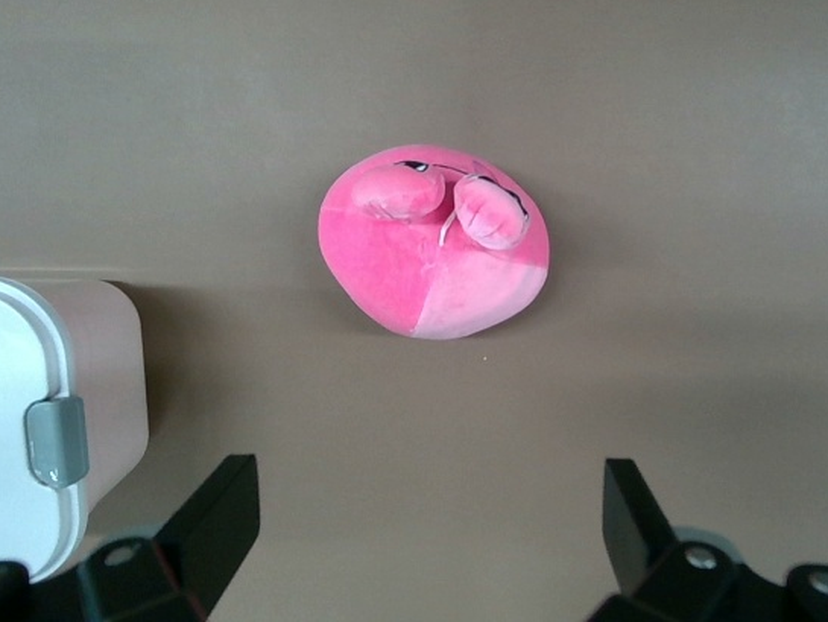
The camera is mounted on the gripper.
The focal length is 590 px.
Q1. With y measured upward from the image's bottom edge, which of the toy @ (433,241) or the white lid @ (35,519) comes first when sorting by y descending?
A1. the toy

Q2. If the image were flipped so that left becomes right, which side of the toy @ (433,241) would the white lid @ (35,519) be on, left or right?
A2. right

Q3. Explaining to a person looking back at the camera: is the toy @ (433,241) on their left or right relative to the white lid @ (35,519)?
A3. left

